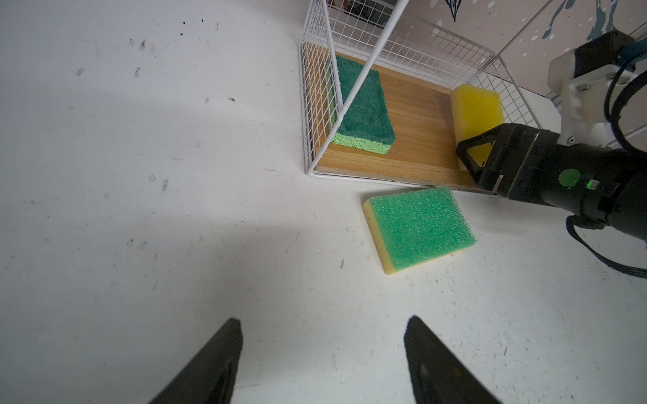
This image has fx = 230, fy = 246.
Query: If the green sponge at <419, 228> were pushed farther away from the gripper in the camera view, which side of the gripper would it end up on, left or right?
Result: Right.
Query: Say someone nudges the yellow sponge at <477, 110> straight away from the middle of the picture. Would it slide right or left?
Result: Right.
